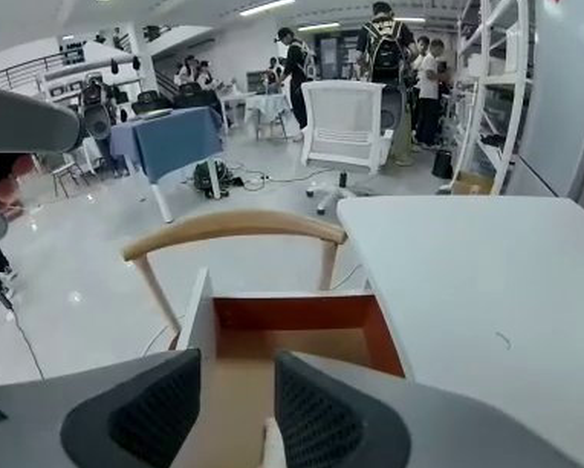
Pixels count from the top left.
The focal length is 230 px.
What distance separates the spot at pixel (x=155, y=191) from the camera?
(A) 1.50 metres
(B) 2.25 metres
A

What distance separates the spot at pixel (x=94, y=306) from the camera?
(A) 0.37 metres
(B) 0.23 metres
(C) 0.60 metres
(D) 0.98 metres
D

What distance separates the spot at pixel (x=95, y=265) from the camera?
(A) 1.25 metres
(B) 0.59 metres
A

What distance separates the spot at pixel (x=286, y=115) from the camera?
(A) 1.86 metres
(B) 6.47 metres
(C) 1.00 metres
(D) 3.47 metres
D

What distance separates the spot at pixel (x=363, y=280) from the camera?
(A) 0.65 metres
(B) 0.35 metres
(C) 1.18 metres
C

